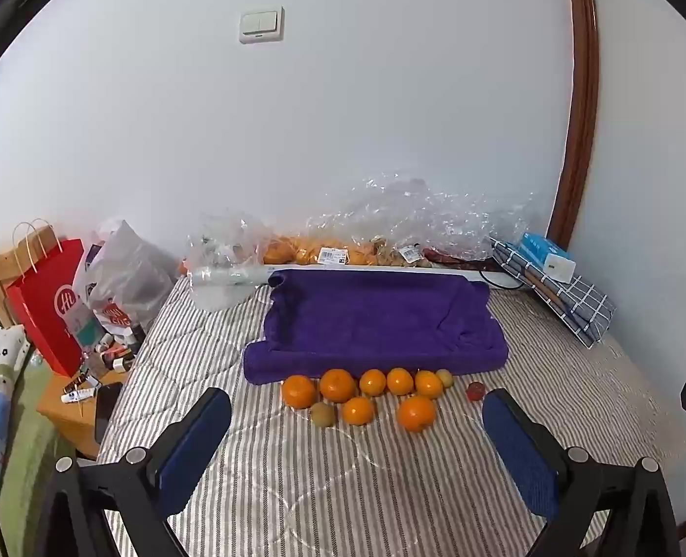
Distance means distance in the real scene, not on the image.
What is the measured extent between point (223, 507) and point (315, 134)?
0.641m

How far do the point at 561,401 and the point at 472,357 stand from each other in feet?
0.549

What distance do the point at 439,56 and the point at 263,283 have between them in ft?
2.005

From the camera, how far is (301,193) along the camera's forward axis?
25.19 inches

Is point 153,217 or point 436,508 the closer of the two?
point 436,508

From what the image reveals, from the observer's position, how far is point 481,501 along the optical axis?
22.0cm

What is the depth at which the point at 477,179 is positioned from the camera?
65.5 centimetres

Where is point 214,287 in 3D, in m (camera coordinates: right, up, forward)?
(-0.197, -0.011, 0.433)

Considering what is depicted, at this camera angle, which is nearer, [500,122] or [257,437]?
[257,437]

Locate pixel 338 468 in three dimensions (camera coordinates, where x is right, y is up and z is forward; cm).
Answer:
(-0.6, -19.2, 26.4)

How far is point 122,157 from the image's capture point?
0.531 meters

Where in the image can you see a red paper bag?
(49, 303)

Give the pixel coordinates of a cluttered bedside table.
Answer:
[83, 395]

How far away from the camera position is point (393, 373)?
349mm

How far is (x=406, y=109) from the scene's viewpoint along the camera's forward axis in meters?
0.568

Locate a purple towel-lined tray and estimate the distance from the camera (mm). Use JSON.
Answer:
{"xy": [377, 323], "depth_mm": 465}

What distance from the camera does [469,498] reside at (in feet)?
0.741

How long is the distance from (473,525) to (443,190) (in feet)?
2.156

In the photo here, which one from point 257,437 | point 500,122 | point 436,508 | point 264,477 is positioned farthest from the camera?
point 500,122

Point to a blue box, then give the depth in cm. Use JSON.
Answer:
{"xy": [549, 257], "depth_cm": 53.6}

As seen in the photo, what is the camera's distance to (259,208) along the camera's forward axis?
646 mm
